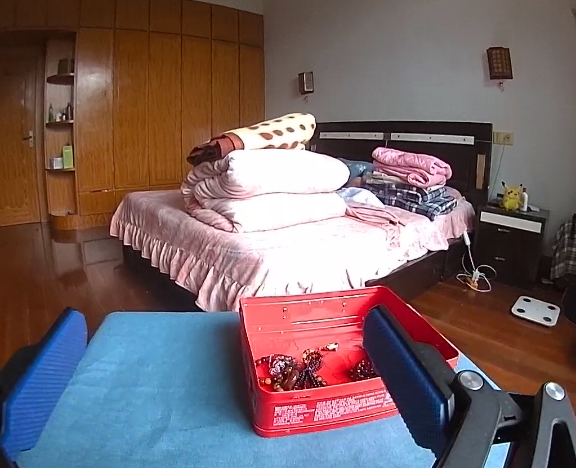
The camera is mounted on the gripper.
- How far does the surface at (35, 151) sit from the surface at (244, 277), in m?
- 3.295 m
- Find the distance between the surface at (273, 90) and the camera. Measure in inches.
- 155.2 in
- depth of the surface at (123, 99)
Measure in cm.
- 300.9 cm
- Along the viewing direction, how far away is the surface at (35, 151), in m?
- 2.942 m
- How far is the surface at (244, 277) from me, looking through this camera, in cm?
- 115.0 cm
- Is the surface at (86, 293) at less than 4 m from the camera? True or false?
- True
